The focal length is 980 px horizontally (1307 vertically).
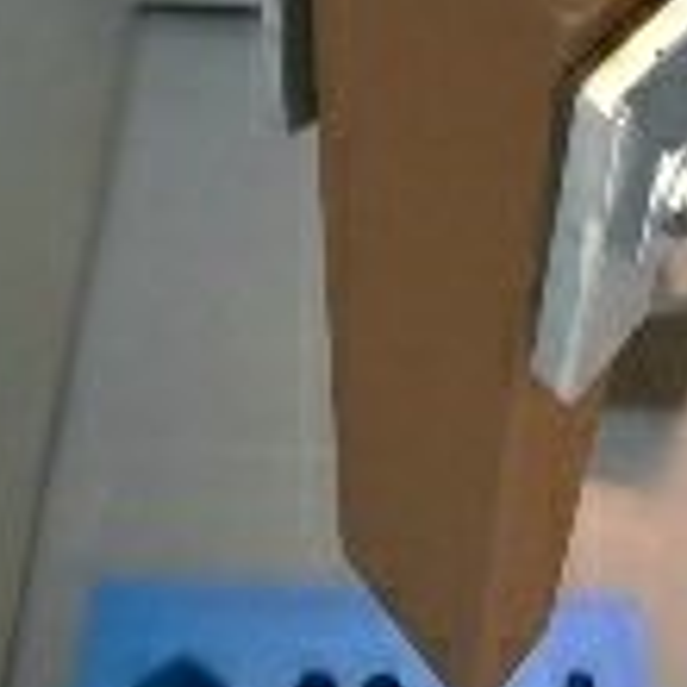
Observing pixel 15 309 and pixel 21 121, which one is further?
pixel 21 121

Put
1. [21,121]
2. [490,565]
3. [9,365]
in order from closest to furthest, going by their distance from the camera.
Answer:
1. [490,565]
2. [9,365]
3. [21,121]

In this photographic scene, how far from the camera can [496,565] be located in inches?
7.32

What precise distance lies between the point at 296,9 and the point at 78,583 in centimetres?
35.7

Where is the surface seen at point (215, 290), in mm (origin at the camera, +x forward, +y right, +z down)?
(542, -70, -21)

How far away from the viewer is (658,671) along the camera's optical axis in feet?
1.445

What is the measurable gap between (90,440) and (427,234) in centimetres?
37.5

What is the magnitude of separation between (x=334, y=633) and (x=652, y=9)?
12.21 inches

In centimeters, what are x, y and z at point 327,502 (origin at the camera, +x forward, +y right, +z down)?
(48.2, -0.7, 5.9)

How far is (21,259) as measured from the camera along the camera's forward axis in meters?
0.506

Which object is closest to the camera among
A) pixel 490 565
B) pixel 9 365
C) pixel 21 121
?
pixel 490 565

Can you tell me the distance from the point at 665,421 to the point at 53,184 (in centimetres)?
34.0

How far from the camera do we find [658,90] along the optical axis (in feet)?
0.337

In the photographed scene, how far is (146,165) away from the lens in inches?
23.04

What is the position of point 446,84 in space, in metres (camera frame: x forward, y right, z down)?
(0.131, 0.014, -0.026)

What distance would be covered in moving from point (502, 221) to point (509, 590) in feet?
0.258

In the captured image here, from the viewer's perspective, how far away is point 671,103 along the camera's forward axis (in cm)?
10.3

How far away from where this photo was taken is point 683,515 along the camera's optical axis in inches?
18.83

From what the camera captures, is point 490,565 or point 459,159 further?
point 490,565

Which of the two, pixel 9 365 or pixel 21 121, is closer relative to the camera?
pixel 9 365

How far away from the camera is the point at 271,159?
0.588 metres

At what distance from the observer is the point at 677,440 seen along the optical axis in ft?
1.635

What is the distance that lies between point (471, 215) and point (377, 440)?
2.50 inches
